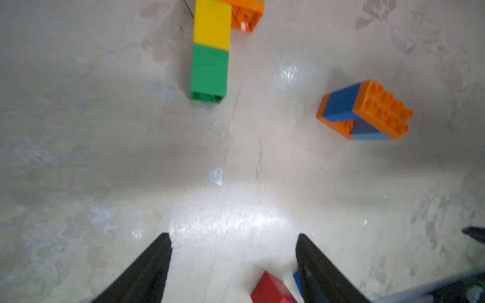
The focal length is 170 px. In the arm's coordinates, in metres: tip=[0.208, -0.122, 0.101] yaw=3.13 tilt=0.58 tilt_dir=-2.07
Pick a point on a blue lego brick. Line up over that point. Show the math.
Blue lego brick: at (339, 109)
Spot straight below the gripper: (210, 202)
Gap right in the image ≈ 0.138 m
Gap up in the image ≈ 0.093 m
Image right, in the arm's axes = (cos(yaw), sin(yaw)) = (cos(3.13), sin(3.13)) = (-1.000, 0.012)
Image up, in the arm's axes = (-sin(yaw), cos(yaw)) = (-0.012, -1.000)
Move = gap right × image right + gap up × image up = 0.138 × (-1.000, 0.012) + 0.093 × (-0.012, -1.000) = (-0.139, -0.091) m
Target = tip + move = (0.208, -0.122) + (-0.139, -0.091) = (0.069, -0.213) m
Distance to move = √((-0.139)² + (-0.091)²) = 0.166 m
Lined up before moving (within 0.02 m)? 0.166 ≥ 0.02, so no
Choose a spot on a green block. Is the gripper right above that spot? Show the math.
Green block: at (209, 58)
Spot straight below the gripper: (210, 202)
Gap right in the image ≈ -0.006 m
Gap up in the image ≈ 0.125 m
Image right, in the arm's axes = (cos(yaw), sin(yaw)) = (cos(3.13), sin(3.13)) = (-1.000, 0.012)
Image up, in the arm's axes = (-sin(yaw), cos(yaw)) = (-0.012, -1.000)
Move = gap right × image right + gap up × image up = -0.006 × (-1.000, 0.012) + 0.125 × (-0.012, -1.000) = (0.005, -0.125) m
Target = tip + move = (0.208, -0.122) + (0.005, -0.125) = (0.213, -0.247) m
Distance to move = √(0.005² + (-0.125)²) = 0.125 m
Lined up (within 0.02 m)? 0.125 ≥ 0.02, so no
